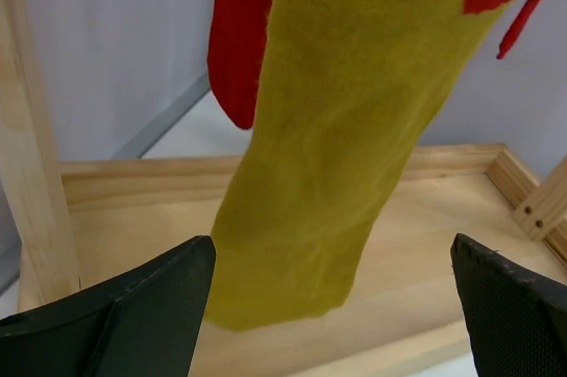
| TCP approach distance the post at (20,135) | 3.9 centimetres |
| TCP approach distance the wooden stand at (94,219) | 13.0 centimetres |
| side offset from the jaws to the wooden stand at (94,219) | Left 20.7 centimetres |
| sideways alignment to the post at (20,135) | Left 12.4 centimetres |
